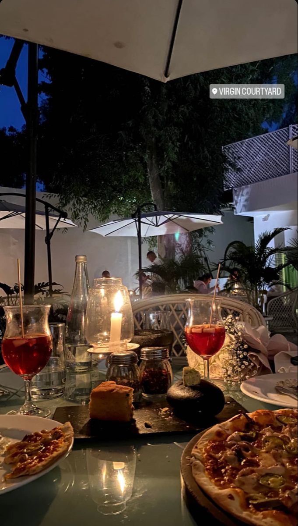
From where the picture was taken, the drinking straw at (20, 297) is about 991 millimeters away.
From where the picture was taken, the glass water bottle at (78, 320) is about 1244 millimeters away.
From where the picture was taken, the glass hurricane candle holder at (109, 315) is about 1201 millimeters away.
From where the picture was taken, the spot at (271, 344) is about 1201 millimeters away.
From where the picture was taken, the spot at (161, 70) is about 1752 millimeters away.
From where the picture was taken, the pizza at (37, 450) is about 773 millimeters away.
